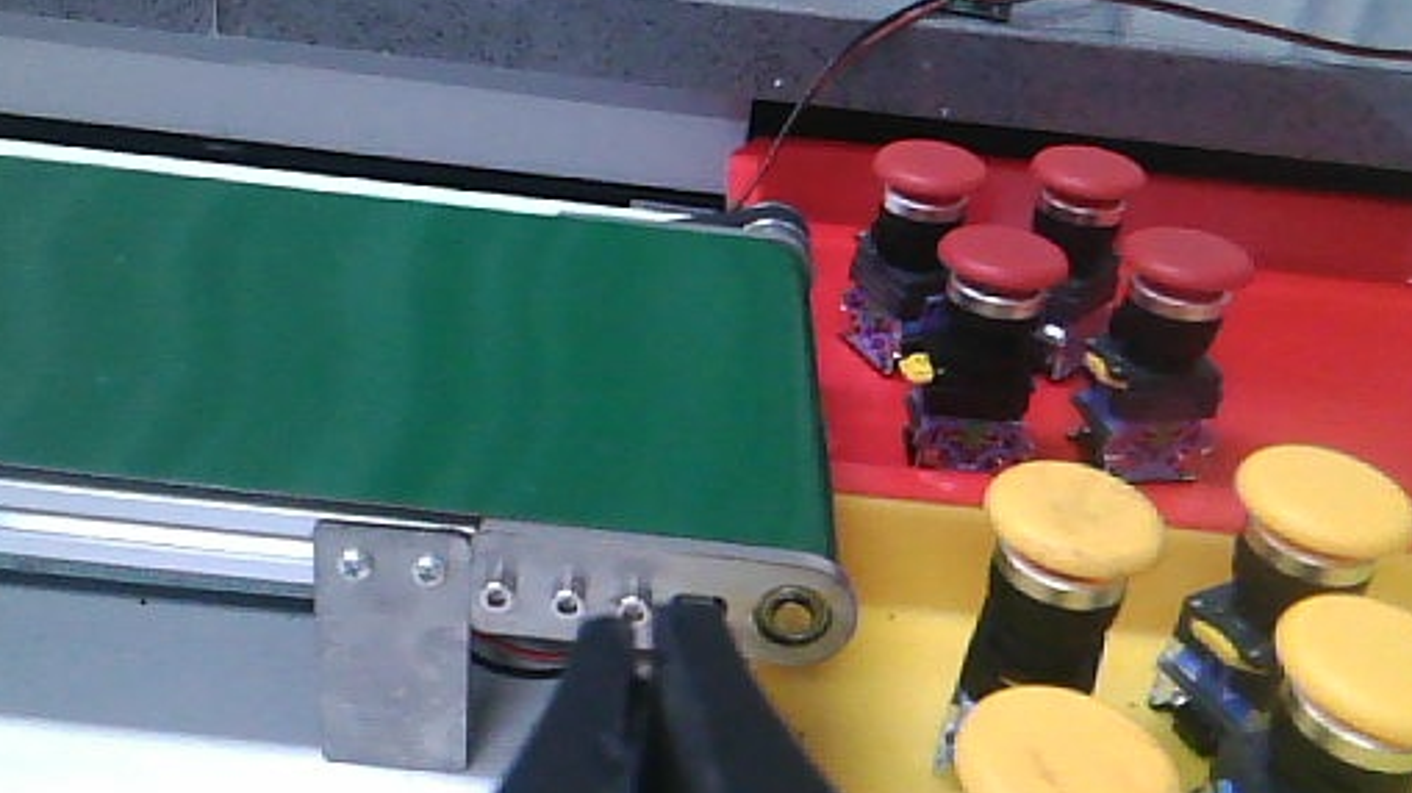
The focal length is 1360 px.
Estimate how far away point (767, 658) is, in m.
0.295
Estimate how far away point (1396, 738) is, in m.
0.257
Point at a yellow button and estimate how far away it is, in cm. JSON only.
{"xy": [1388, 675], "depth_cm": 26.4}
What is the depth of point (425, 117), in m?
0.587
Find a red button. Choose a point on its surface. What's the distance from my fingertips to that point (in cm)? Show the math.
Where the fingertips would meet: pixel (672, 719), depth ≈ 11.7 cm
Red button: pixel (1013, 264), depth ≈ 39.7 cm
Forward = object depth - fingertip depth = 39.7 - 11.7 = 28.0 cm
Right of the fingertips ≈ 10.6 cm
Down from the fingertips ≈ -5.5 cm
Total distance = sqrt(forward^2 + right^2 + down^2) = sqrt(28.0^2 + 10.6^2 + (-5.5)^2) = 30.4 cm
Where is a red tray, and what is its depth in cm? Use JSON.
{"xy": [1377, 342], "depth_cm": 54.2}
